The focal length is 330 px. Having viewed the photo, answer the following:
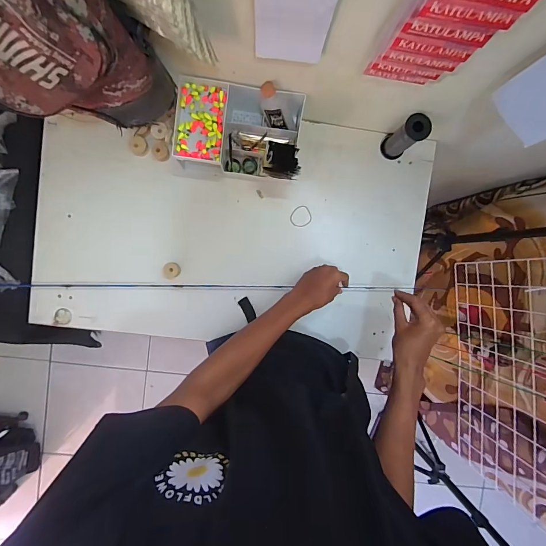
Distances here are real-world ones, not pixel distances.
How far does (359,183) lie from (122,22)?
499mm

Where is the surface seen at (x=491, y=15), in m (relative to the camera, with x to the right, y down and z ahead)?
(0.221, -0.260, 0.342)

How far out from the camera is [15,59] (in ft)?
1.11

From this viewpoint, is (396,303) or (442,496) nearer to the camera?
(396,303)

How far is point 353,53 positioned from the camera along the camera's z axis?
0.51 metres

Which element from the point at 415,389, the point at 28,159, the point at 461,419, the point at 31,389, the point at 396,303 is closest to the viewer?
the point at 415,389

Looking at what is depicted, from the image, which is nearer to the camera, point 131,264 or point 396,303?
point 396,303

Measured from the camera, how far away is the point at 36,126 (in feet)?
2.17

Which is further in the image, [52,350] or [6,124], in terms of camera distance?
[52,350]

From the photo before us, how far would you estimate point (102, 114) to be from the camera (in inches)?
21.01

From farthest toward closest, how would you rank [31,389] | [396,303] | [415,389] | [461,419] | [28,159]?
1. [31,389]
2. [461,419]
3. [28,159]
4. [396,303]
5. [415,389]

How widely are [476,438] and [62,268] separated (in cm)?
115.7

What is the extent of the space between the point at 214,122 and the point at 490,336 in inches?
34.04

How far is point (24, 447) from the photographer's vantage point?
1.26m

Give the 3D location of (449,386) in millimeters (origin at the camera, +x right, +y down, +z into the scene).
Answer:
(571, 366, 1061)

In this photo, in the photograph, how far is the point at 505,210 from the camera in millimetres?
929

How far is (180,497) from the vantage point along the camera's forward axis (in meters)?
0.24

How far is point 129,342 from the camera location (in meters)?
1.39

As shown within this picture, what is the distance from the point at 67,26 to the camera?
0.34 meters

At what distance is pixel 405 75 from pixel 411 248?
0.35 meters

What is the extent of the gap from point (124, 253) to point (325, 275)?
44.1cm

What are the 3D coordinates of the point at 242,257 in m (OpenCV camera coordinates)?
(-0.070, -0.035, 0.757)

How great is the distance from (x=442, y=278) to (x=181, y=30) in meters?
1.16
